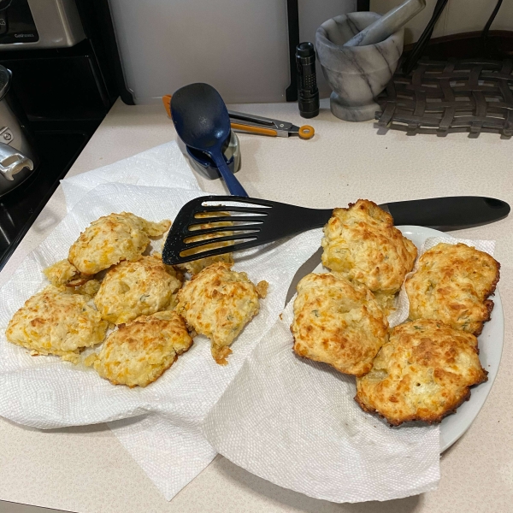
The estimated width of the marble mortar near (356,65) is 0.089 m.
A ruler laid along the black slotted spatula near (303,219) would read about 0.331 m.
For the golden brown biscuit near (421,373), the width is 0.103 m.
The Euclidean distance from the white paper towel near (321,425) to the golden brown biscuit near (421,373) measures 0.090 m.
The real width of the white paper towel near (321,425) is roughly 0.223 m.
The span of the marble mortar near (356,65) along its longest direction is 0.126 m.
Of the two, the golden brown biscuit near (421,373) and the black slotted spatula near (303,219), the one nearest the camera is the golden brown biscuit.
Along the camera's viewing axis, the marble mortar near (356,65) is 0.837 m out.
